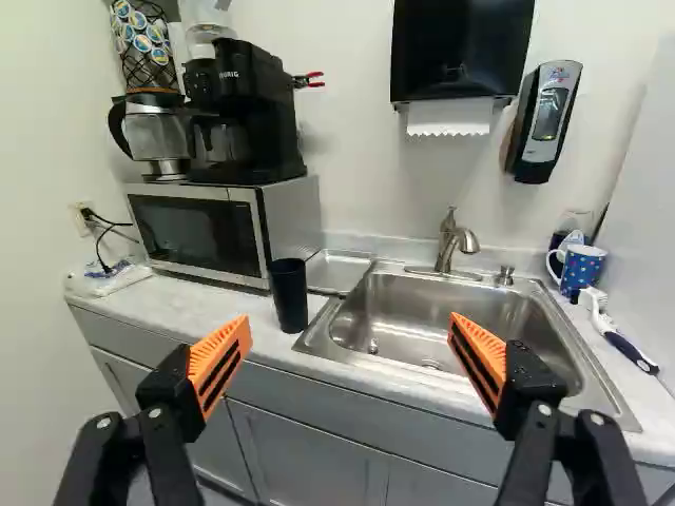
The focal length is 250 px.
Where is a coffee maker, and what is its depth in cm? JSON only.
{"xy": [243, 134], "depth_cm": 75.5}
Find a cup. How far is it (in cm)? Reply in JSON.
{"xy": [287, 274], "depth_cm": 54.3}
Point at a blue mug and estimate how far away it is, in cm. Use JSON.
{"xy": [584, 260], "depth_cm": 67.4}
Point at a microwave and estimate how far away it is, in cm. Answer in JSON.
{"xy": [218, 232], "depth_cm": 72.0}
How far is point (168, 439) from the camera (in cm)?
9.4
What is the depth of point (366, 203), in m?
0.99
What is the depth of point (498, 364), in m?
0.13
